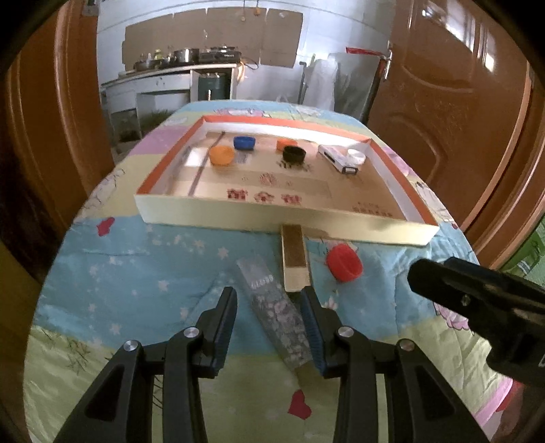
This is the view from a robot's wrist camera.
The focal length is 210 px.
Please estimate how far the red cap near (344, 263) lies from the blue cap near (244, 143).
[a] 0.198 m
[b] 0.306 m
[a]
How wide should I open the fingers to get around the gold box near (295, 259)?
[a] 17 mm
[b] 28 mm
[a]
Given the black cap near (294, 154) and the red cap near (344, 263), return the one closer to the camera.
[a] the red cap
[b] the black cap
[a]
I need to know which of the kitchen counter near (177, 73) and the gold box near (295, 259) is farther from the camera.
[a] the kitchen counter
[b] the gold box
[a]
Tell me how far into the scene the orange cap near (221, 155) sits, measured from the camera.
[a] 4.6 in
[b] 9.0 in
[b]
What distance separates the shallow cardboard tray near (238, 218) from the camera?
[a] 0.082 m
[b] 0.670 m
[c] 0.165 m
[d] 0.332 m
[c]
